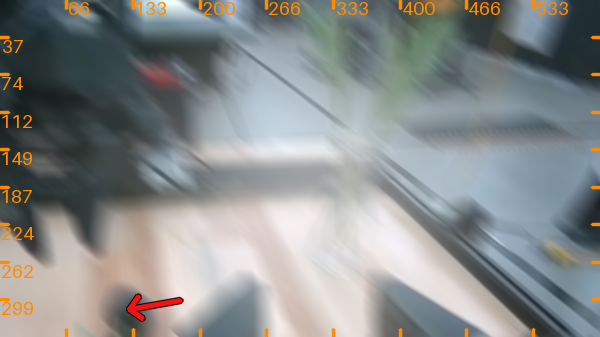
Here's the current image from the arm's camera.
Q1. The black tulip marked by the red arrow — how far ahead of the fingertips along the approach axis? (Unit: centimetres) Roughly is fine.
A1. Estimated 25 cm.

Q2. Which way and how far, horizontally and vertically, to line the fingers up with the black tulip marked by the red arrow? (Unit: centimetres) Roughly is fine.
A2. Shift 13 cm to the left and 15 cm down.

